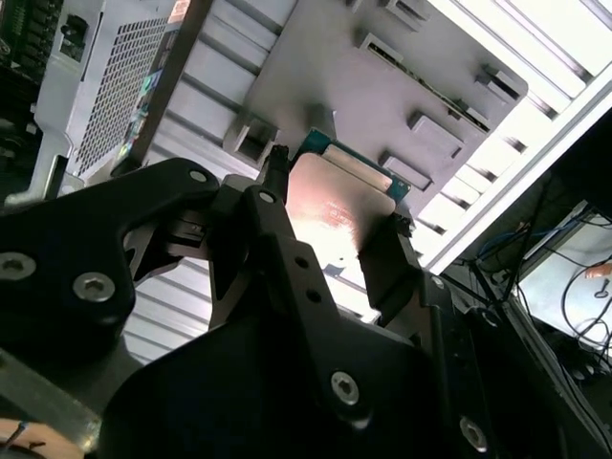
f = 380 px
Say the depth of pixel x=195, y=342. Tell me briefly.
It's about 6.7 centimeters away.
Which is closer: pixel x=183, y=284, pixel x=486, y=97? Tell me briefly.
It's pixel x=486, y=97.
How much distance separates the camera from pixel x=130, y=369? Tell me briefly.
Around 6.4 centimeters.
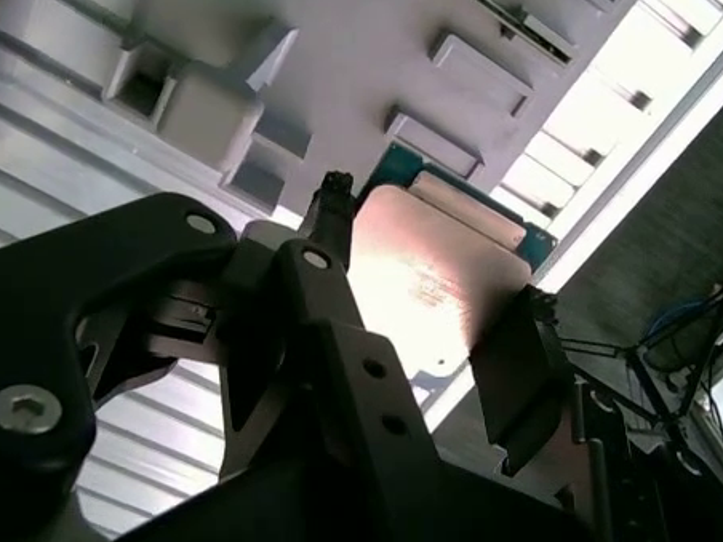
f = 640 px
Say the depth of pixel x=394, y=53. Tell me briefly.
It's about 34.5 centimeters away.
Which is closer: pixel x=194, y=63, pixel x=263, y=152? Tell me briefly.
It's pixel x=194, y=63.
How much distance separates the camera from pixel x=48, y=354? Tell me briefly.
Around 7.1 centimeters.
